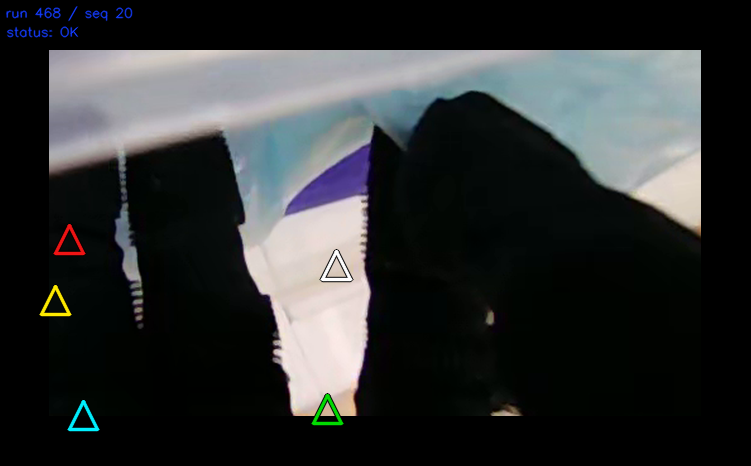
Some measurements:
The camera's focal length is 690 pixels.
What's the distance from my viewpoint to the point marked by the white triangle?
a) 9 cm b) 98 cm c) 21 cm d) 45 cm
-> d
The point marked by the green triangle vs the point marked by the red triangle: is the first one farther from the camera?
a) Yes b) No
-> a
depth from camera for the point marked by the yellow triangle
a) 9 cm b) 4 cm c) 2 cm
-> a
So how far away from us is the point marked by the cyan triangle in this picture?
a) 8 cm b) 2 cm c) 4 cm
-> a
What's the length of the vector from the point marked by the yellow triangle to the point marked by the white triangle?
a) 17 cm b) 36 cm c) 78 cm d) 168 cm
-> b
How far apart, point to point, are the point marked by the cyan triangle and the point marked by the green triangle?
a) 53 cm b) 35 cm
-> b
